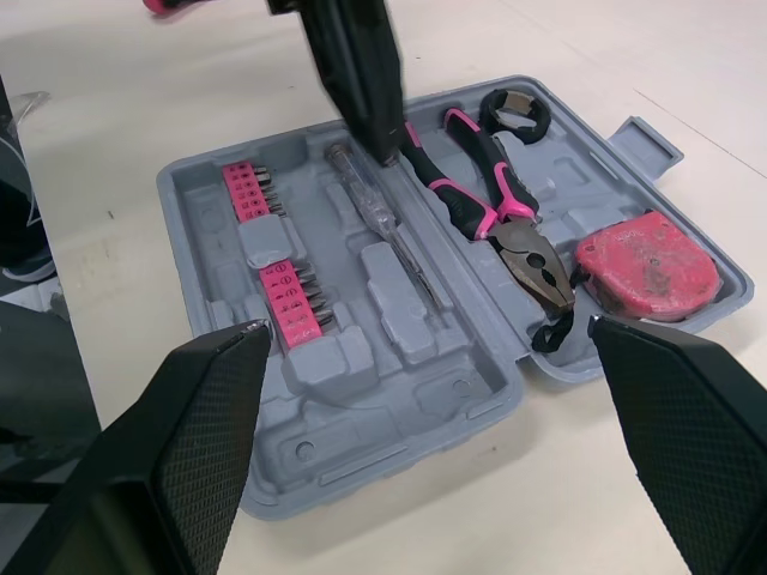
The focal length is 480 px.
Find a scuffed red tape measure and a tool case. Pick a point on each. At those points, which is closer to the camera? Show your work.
Scuffed red tape measure: at (647, 271), depth ~ 22.6 cm
Tool case: at (360, 397), depth ~ 19.7 cm
Depths: 19.7 < 22.6
Closer to the camera: tool case
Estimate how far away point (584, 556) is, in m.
0.172
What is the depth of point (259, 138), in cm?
27.5
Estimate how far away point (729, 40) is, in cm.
39.9
